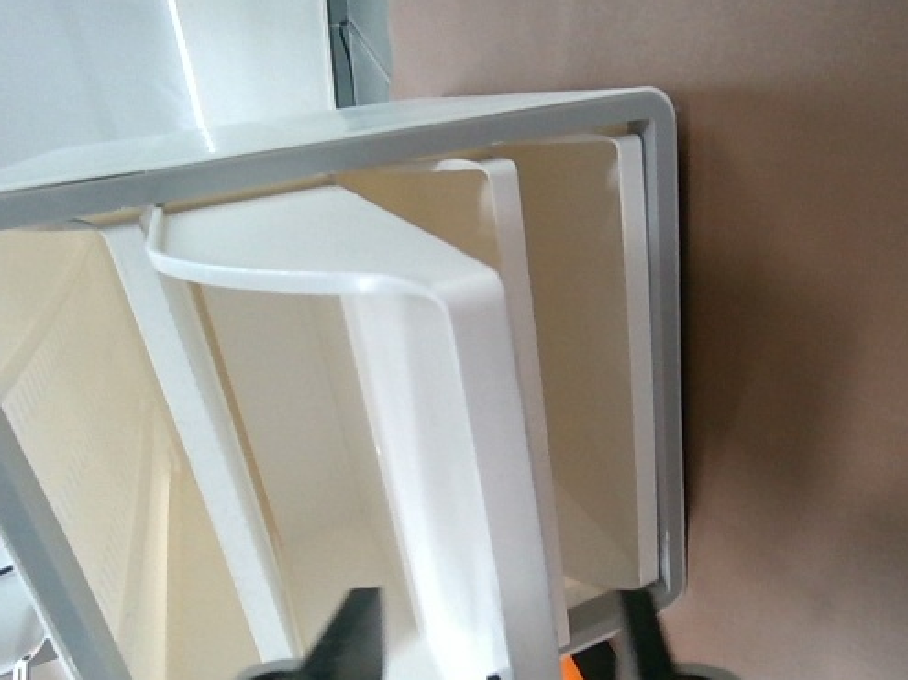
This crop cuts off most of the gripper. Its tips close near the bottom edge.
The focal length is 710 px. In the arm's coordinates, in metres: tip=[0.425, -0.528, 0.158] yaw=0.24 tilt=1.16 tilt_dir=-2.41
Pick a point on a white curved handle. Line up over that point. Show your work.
White curved handle: at (409, 329)
Spot straight below the gripper: (497, 650)
Gap right in the image ≈ -0.017 m
Gap up in the image ≈ 0.077 m
Image right, in the arm's axes = (cos(yaw), sin(yaw)) = (cos(0.24), sin(0.24)) = (0.971, 0.238)
Image up, in the arm's axes = (-sin(yaw), cos(yaw)) = (-0.238, 0.971)
Move = gap right × image right + gap up × image up = -0.017 × (0.971, 0.238) + 0.077 × (-0.238, 0.971) = (-0.035, 0.071) m
New position = tip + move = (0.425, -0.528) + (-0.035, 0.071) = (0.390, -0.457) m
Distance to move = √((-0.035)² + 0.071²) = 0.079 m
Lined up already (within 0.02 m)? 0.079 ≥ 0.02, so no
